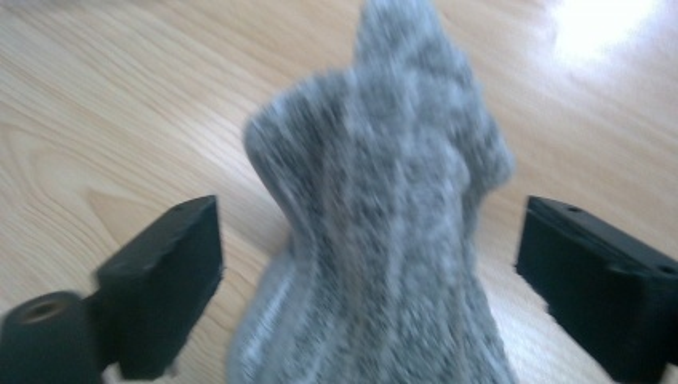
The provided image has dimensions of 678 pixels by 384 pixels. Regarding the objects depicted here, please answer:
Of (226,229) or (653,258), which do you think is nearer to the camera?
(653,258)

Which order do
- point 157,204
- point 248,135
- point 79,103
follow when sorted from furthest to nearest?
1. point 79,103
2. point 157,204
3. point 248,135

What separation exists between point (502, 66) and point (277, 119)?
17.9cm

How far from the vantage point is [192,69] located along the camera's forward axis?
212mm

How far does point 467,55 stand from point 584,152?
0.301 feet

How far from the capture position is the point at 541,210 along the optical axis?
0.286 feet

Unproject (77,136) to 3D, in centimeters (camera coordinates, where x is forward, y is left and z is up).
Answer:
(18.9, 14.3, 3.0)

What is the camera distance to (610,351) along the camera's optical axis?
2.61 inches

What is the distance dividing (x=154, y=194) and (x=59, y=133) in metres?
0.07

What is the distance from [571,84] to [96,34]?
306 millimetres

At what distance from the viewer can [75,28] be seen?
0.737 feet

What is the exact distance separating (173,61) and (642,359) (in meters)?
0.24

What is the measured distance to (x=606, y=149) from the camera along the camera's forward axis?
198 millimetres

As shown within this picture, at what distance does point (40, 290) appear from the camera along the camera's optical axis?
15.4 cm

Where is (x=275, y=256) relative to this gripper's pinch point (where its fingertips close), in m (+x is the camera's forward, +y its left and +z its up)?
(0.051, 0.038, -0.024)

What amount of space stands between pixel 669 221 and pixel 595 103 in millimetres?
78

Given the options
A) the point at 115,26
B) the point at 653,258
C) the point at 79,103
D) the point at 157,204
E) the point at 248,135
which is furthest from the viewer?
the point at 115,26

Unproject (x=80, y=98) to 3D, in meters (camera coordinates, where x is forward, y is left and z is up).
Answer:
(0.201, 0.150, 0.054)

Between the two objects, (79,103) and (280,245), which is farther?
(79,103)

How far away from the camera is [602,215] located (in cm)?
18.0

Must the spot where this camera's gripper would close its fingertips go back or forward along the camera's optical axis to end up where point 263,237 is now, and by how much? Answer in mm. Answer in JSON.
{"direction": "forward", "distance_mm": 56}

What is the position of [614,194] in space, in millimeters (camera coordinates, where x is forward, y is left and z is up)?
(185, -149, -2)

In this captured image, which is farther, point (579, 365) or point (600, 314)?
point (579, 365)

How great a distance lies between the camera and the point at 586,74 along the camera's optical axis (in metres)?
0.22

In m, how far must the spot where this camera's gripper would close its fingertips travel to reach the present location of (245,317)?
0.08

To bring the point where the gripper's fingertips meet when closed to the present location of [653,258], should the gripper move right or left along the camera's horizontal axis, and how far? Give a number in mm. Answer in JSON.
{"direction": "right", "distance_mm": 50}

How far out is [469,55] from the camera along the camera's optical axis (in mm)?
226
